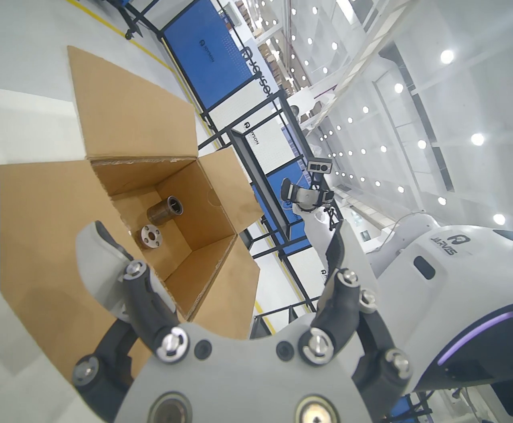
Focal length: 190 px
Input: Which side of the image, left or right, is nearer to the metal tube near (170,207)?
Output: left
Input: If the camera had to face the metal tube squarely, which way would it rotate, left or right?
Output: left
